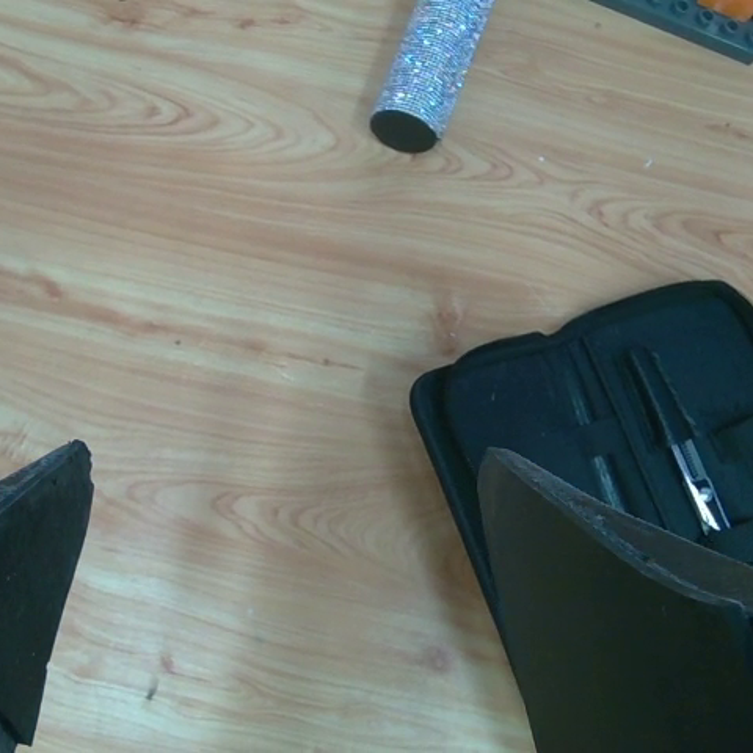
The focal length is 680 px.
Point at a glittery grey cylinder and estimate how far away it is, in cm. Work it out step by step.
Location: (424, 82)
Edges: (397, 56), (462, 82)
Span in pixels = √((462 - 397)² + (82 - 56)²) = 70 px
Actual span ≈ 3.8 cm
Distance from the camera = focal length × actual span / span in pixels = 680 × 3.8 / 70 = 36.9 cm
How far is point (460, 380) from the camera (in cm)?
32.1
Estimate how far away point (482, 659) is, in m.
0.334
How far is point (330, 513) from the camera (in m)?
0.342
